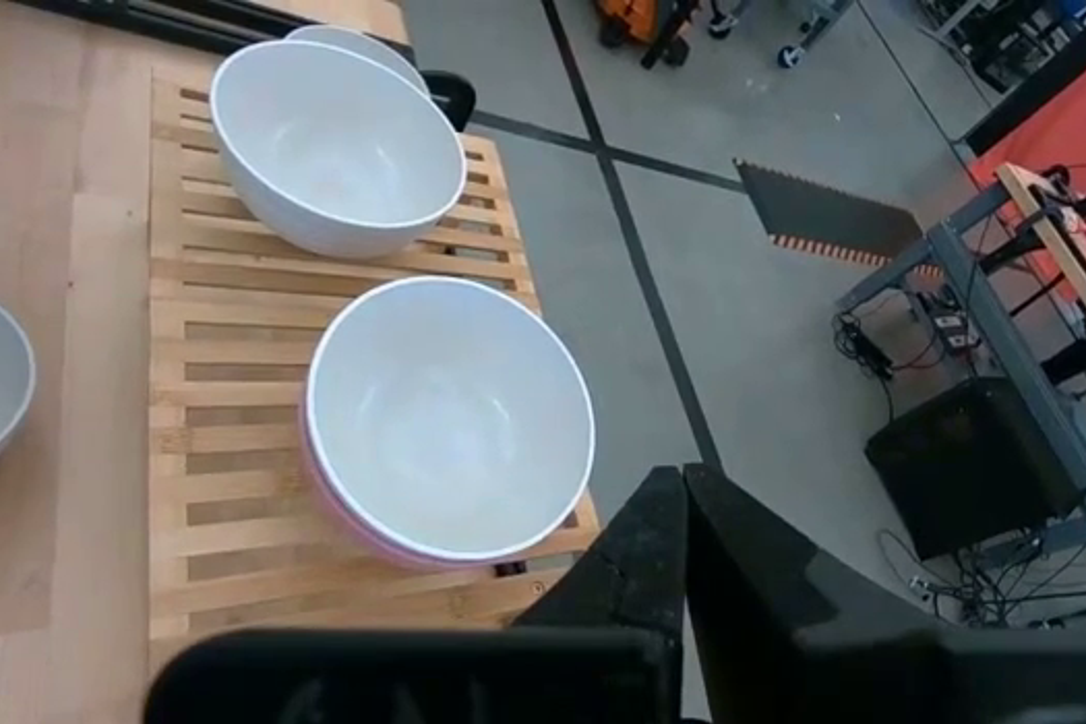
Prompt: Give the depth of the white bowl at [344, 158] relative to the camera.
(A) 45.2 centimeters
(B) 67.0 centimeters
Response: A

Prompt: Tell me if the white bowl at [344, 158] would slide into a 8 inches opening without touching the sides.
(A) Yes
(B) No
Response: A

